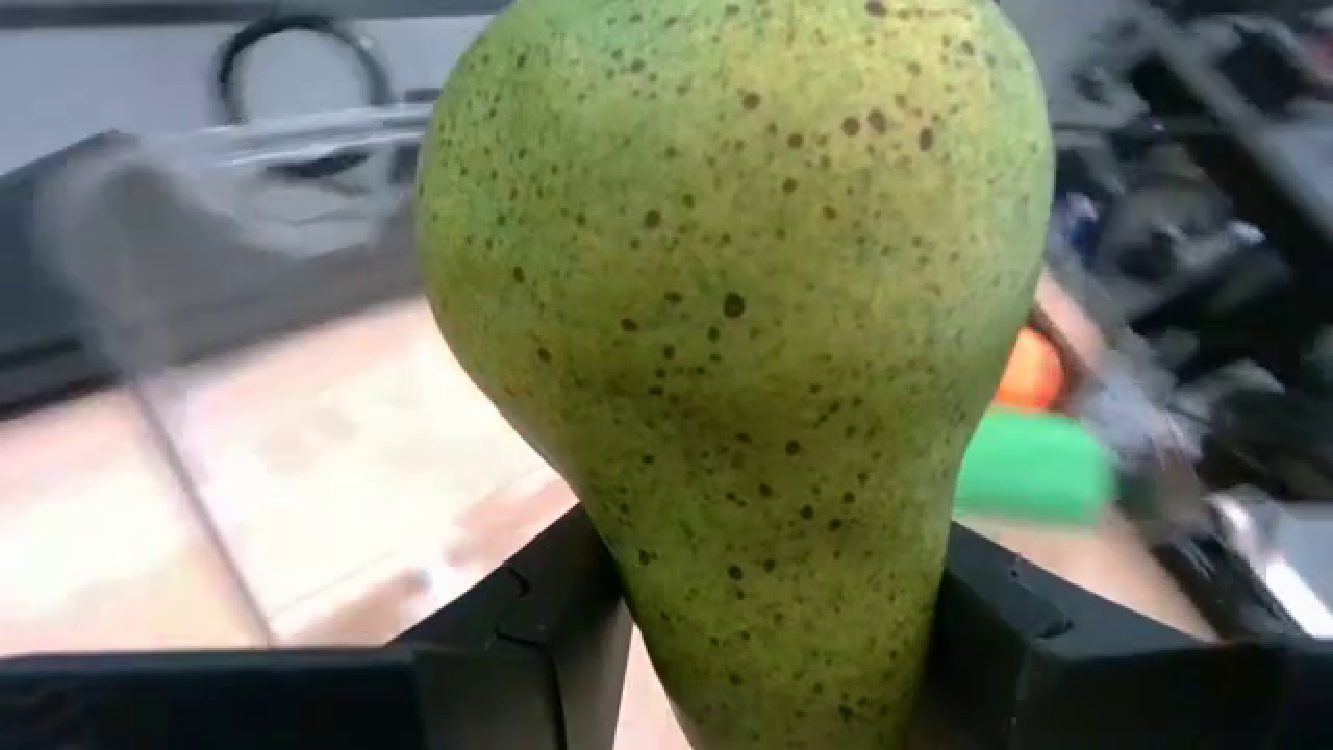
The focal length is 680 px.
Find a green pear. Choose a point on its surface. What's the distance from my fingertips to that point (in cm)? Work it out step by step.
Where the fingertips would meet: at (734, 500), depth ≈ 11.0 cm
Green pear: at (734, 190), depth ≈ 5.4 cm
Forward = object depth − fingertip depth = 5.4 − 11.0 = -5.6 cm
Right of the fingertips ≈ -0.5 cm
Down from the fingertips ≈ -3.5 cm
Distance = √(forward² + right² + down²) = √((-5.6)² + (-0.5)² + (-3.5)²) = 6.6 cm
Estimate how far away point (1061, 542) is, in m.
0.448
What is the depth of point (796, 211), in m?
0.054
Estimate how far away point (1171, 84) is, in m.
0.764
